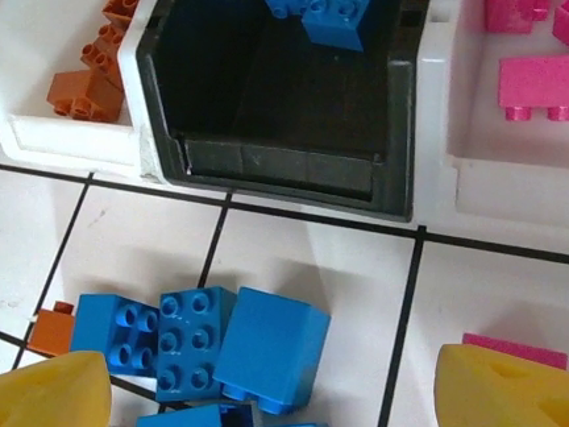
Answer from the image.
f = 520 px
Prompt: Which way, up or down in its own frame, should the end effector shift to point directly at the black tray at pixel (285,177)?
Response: Move down.

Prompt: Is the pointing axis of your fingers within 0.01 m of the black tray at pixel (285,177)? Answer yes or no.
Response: No.

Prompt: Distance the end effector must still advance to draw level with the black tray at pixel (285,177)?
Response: The black tray at pixel (285,177): 13.5 cm.

